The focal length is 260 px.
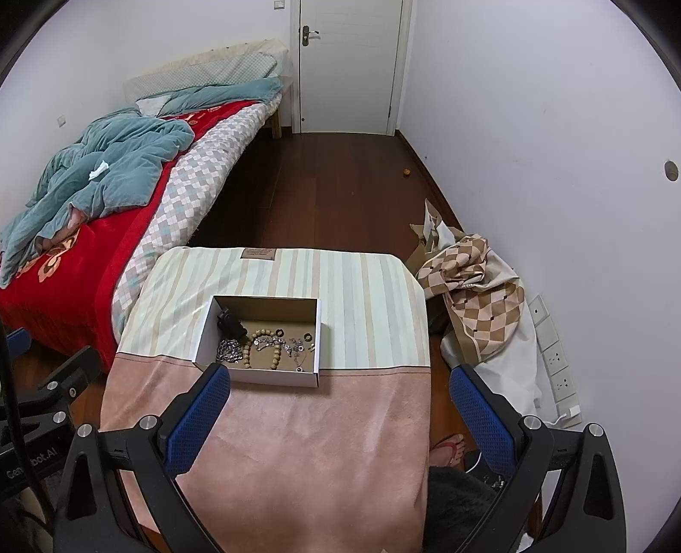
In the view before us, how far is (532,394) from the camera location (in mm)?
569

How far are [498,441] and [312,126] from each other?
8.341 feet

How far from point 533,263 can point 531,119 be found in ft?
1.693

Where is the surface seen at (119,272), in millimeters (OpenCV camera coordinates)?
(-494, -16, 442)

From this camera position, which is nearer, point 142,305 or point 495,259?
point 142,305

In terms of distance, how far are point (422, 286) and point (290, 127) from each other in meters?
2.055

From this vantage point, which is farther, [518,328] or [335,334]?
[518,328]

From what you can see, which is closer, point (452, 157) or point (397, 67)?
point (452, 157)

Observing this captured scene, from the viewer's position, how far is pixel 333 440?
32.8cm

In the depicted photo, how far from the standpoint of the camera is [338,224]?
1.329 metres

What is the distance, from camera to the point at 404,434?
1.099 feet

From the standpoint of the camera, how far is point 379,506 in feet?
0.858

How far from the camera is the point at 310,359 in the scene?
0.406m

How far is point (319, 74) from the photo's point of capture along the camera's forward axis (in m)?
1.728

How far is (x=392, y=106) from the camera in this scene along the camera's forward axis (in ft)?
6.529

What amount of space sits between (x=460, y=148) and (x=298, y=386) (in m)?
1.338

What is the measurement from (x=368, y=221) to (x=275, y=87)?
4.073ft

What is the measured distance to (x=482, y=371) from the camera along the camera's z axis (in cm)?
68.8

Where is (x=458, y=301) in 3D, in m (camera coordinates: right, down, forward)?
(0.397, 0.081, 0.827)

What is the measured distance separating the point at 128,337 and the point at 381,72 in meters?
2.402

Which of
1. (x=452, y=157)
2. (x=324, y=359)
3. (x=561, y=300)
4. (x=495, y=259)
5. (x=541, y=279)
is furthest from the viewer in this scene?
(x=452, y=157)

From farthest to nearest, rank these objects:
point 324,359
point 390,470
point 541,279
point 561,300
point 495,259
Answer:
point 495,259 > point 541,279 > point 561,300 > point 324,359 > point 390,470

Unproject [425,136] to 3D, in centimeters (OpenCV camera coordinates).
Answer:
(59.2, -98.0, 159.7)
